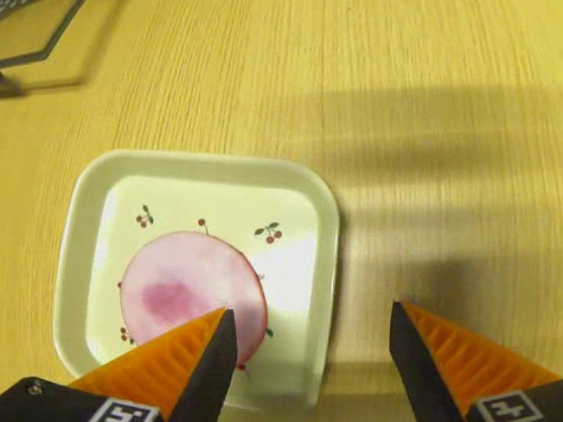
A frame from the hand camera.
Is the separation between point (152, 43) and the camera under 500 mm? Yes or no? Answer: yes
Is the separation between point (414, 349) and the camera under 200 mm? Yes or no? Answer: yes
Is the separation between point (199, 178) and the camera under 100 mm? Yes or no? Answer: no
Is the separation between point (209, 352) and the camera under 90 mm? Yes or no? Answer: no
Is the separation between point (557, 276) and the camera under 290 mm? Yes or no? Answer: yes
Is the separation between point (390, 362) and the camera under 250 mm? Yes or no? Answer: yes
